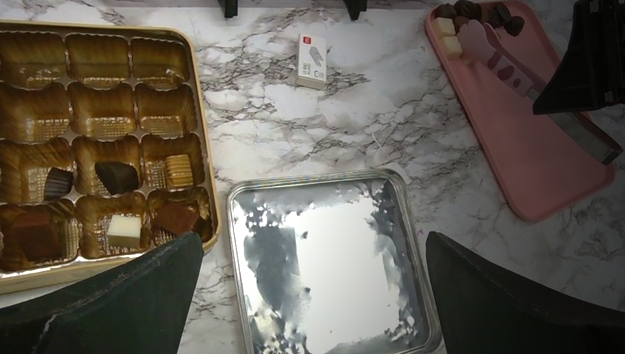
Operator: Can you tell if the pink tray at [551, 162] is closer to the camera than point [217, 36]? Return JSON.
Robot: {"estimate": false}
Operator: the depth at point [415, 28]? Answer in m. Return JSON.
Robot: {"estimate_m": 0.491}
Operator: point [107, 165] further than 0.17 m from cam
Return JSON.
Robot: {"estimate": true}
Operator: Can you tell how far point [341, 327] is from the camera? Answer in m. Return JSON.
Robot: {"estimate_m": 0.334}
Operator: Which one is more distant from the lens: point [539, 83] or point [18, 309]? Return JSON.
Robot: {"estimate": "point [539, 83]"}
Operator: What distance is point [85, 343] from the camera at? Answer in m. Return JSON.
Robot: {"estimate_m": 0.078}
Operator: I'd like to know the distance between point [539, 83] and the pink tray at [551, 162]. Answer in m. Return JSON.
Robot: {"estimate_m": 0.133}
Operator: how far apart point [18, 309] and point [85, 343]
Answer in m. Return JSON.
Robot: {"estimate_m": 0.015}
